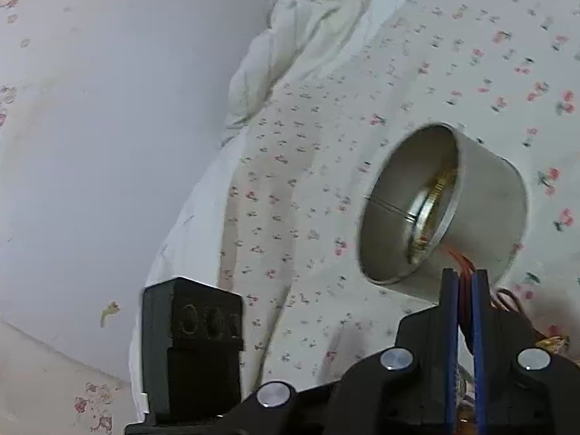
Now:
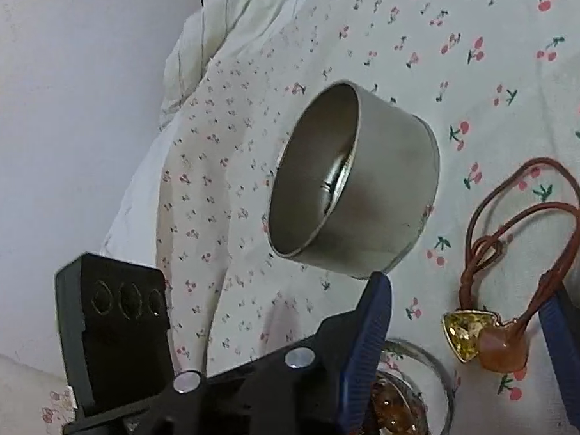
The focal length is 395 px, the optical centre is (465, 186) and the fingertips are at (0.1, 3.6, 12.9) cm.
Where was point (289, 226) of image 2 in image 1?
[377, 253]
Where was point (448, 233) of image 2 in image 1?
[537, 269]
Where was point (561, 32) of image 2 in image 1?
out of view
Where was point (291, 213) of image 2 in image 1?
[378, 241]
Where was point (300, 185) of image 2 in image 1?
[384, 215]
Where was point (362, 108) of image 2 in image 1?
[463, 152]
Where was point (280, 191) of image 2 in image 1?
[368, 221]
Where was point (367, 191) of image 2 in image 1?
[465, 228]
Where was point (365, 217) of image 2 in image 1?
[461, 252]
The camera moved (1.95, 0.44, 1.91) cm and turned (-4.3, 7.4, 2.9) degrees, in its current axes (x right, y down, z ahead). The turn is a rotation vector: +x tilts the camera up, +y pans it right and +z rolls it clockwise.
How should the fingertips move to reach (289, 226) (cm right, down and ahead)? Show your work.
Match in image 1: (377, 253)
Lens distortion: too large to triangulate
Estimated depth ~ 21.5 cm
Right of the camera ~ -10.4 cm
Down from the camera ~ 2.3 cm
From the fingertips = (right, down, depth) - fingertips = (-10.4, 2.3, 21.5) - (0.1, 3.6, 12.9) = (-10.5, -1.3, 8.6) cm
Between the fingers? no
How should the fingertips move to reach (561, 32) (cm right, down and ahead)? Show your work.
Match in image 1: out of view, so can't triangulate
Estimated depth ~ 14.6 cm
Right of the camera ~ 3.9 cm
Down from the camera ~ -6.1 cm
From the fingertips = (right, down, depth) - fingertips = (3.9, -6.1, 14.6) - (0.1, 3.6, 12.9) = (3.8, -9.7, 1.7) cm
Between the fingers? no
